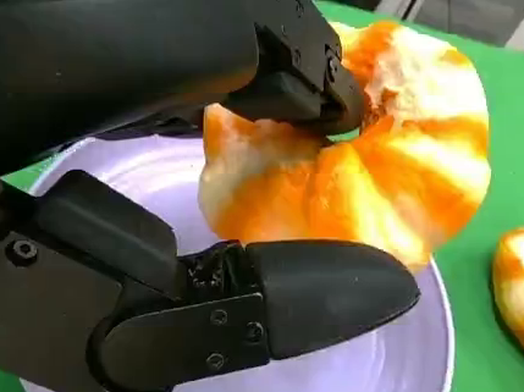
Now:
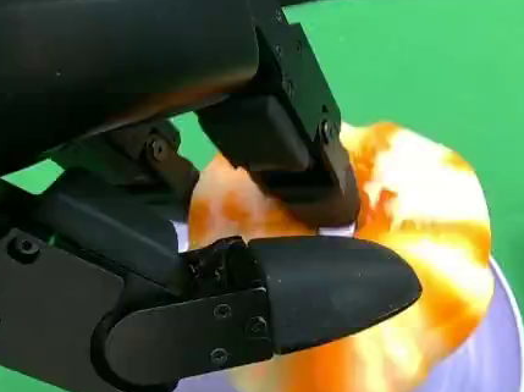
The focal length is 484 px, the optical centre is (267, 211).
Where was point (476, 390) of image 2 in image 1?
[395, 388]
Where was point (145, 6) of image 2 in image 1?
on the gripper
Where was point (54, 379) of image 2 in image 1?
on the gripper
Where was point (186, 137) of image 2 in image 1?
hidden
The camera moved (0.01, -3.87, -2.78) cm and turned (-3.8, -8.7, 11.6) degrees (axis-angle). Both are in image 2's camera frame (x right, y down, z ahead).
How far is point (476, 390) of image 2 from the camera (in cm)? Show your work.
In image 1: (395, 388)
Lens distortion: small
With the camera's turn undone = (395, 388) rotated by (3.8, 8.7, -11.6) degrees = (505, 324)
Disparity in y = 324 - 390 = -66 px
Pixels from centre = 324 - 211 = 113 px
Depth = (focal length * move down - pixels from centre * move ahead) / disparity = (484 * (-3.87) - 113 * (-2.78)) / (-66) = (-1873.08 - (-314.14)) / (-66) = -1558.94 / (-66) = 23.6 cm
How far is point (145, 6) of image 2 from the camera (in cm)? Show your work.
In image 1: it moves with the camera, so can't triangulate
Depth by eye ≈ 6.6 cm
